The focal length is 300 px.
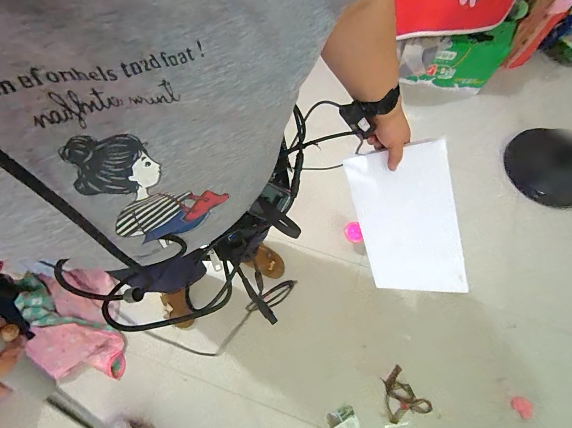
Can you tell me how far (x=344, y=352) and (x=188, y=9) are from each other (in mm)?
1235

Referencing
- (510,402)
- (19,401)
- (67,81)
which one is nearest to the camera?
(67,81)

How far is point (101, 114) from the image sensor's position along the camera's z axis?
0.161 metres

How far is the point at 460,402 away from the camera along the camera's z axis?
1.061 meters

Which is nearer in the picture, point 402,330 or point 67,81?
point 67,81

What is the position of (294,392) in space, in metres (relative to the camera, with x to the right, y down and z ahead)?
(0.031, 0.665, 1.102)

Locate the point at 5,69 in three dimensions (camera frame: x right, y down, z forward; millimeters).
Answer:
(-125, -65, 132)

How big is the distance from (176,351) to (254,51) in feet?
4.068

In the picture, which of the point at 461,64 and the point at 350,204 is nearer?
the point at 350,204

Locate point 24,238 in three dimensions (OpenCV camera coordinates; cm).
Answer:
(-15.2, 1.4, 17.2)

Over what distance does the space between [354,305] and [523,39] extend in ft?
5.456

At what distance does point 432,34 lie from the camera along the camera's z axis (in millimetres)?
1206

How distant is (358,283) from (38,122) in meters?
1.228

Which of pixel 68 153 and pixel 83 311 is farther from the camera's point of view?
pixel 83 311

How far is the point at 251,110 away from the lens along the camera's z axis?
19.1 centimetres

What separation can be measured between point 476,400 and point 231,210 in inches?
49.09

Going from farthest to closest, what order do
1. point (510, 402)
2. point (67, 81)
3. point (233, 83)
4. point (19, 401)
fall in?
1. point (19, 401)
2. point (510, 402)
3. point (233, 83)
4. point (67, 81)

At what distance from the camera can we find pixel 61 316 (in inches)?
43.69

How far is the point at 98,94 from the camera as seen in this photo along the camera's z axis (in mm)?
153

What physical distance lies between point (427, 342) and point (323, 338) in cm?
40.8

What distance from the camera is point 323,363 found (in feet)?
3.778

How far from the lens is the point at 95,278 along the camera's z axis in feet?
3.823

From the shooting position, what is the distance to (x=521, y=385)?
3.561 ft
